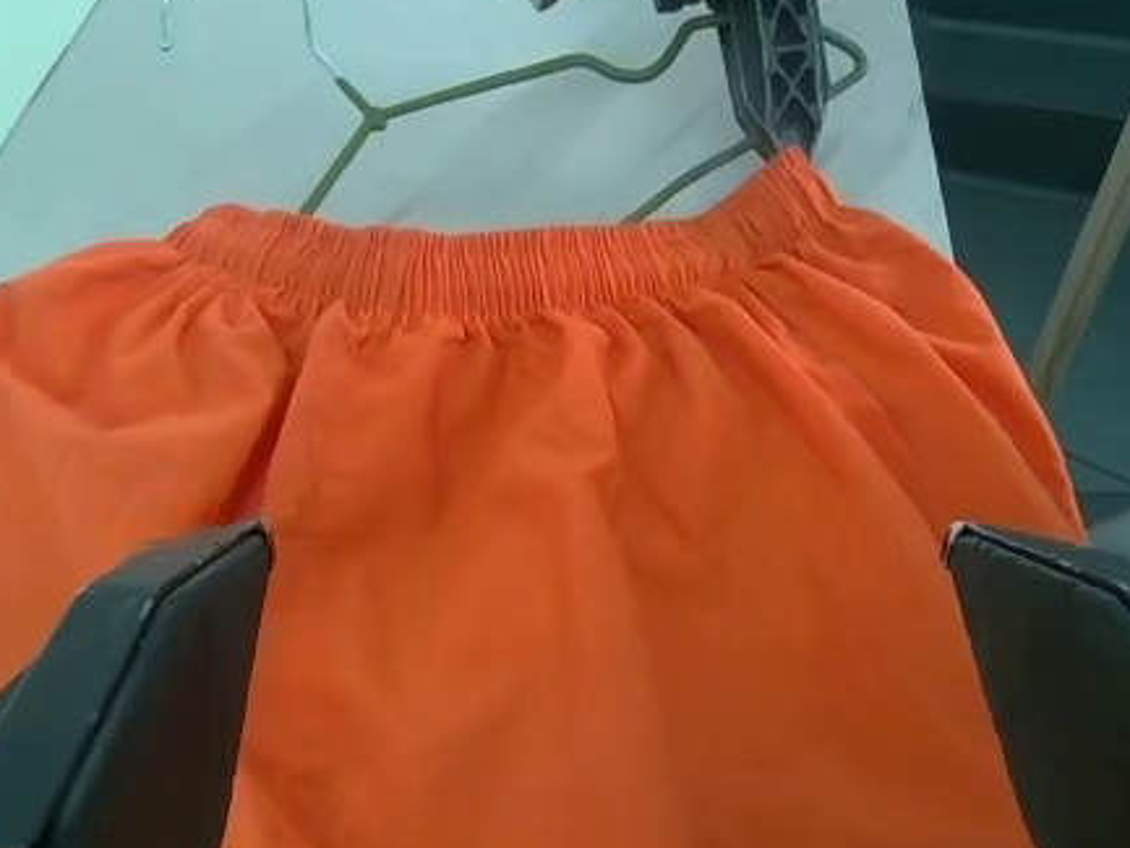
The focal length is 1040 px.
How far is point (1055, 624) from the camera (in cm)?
8.7
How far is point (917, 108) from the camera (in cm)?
40.4
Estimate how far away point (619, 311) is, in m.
0.327
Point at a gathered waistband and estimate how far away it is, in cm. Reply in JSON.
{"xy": [382, 270], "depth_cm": 33.7}
